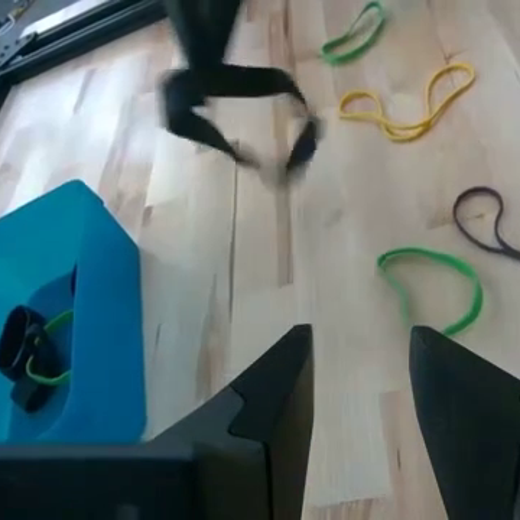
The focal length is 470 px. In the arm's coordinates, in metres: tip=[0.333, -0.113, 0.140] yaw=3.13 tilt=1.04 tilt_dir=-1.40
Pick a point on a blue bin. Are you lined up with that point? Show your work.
Blue bin: pixel (6, 267)
Going straight down, the gripper lands at: (429, 482)
Gap right in the picture ≈ -0.299 m
Gap up in the picture ≈ 0.169 m
Picture right, in the arm's axes = (cos(yaw), sin(yaw)) = (cos(3.13), sin(3.13)) = (-1.000, 0.012)
Picture up, in the arm's axes = (-sin(yaw), cos(yaw)) = (-0.012, -1.000)
Move = gap right × picture right + gap up × picture up = -0.299 × (-1.000, 0.012) + 0.169 × (-0.012, -1.000) = (0.297, -0.173) m
Goal = tip + move = (0.333, -0.113) + (0.297, -0.173) = (0.630, -0.286) m
Length of the move = √(0.297² + (-0.173)²) = 0.344 m
Lined up (within 0.02 m)? 0.344 ≥ 0.02, so no
